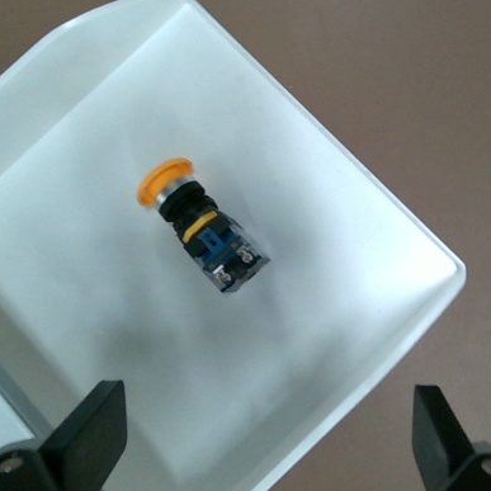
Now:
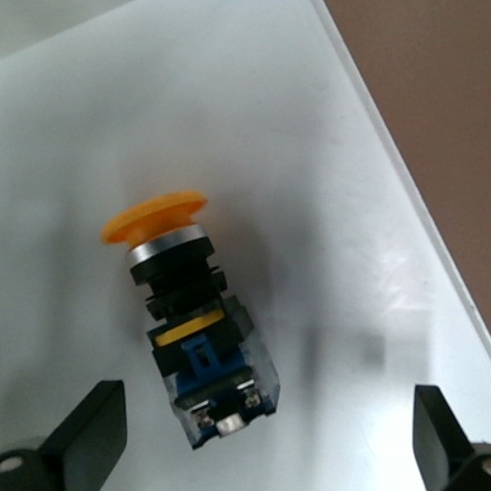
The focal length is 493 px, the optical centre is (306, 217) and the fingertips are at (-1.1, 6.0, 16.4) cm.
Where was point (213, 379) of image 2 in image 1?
[221, 250]
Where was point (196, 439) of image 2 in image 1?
[222, 287]
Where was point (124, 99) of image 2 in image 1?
[127, 126]
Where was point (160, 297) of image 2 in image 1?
[178, 218]
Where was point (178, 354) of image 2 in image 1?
[197, 243]
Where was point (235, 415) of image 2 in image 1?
[240, 268]
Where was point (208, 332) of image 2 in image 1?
[210, 225]
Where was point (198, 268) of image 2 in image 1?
[194, 197]
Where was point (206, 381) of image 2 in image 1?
[217, 252]
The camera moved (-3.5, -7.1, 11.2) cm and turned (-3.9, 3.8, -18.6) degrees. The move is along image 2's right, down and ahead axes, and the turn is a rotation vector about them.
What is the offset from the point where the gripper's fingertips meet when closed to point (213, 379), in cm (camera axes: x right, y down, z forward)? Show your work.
Same point in image 1: (221, 250)
Lens distortion: small
Corrected for the turn = (221, 250) rotated by (3.9, -3.8, 18.6) degrees = (187, 183)
Parallax in y = 183 - 379 = -196 px
Pixels from centre = 183 - 217 = -34 px
Depth = (focal length × move down - pixels from centre × move ahead) / parallax = (493 × (-7.1) - (-34) × 11.2) / (-196) = (-3500.3 - (-380.8)) / (-196) = -3119.5 / (-196) = 15.9 cm
Right of the camera = (x - centre x) × depth / focal length = (213 - 306) × 15.9 / 493 = -3.0 cm
Down from the camera = (y - centre y) × depth / focal length = (379 - 217) × 15.9 / 493 = 5.2 cm
Offset = (right, down, depth) - fingertips = (-3.0, 5.2, 15.9) - (-1.1, 6.0, 16.4) = (-1.9, -0.8, -0.5) cm
Between the fingers? yes
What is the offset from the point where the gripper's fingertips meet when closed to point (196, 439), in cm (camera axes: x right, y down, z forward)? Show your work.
Same point in image 1: (222, 287)
Lens distortion: small
Corrected for the turn = (222, 287) rotated by (3.9, -3.8, 18.6) degrees = (176, 218)
Parallax in y = 218 - 439 = -221 px
Pixels from centre = 218 - 217 = 1 px
Depth = (focal length × move down - pixels from centre × move ahead) / parallax = (493 × (-7.1) - 1 × 11.2) / (-221) = (-3500.3 - 11.2) / (-221) = -3511.5 / (-221) = 15.9 cm
Right of the camera = (x - centre x) × depth / focal length = (196 - 306) × 15.9 / 493 = -3.5 cm
Down from the camera = (y - centre y) × depth / focal length = (439 - 217) × 15.9 / 493 = 7.2 cm
Offset = (right, down, depth) - fingertips = (-3.5, 7.2, 15.9) - (-1.1, 6.0, 16.4) = (-2.4, 1.2, -0.5) cm
Between the fingers? maybe
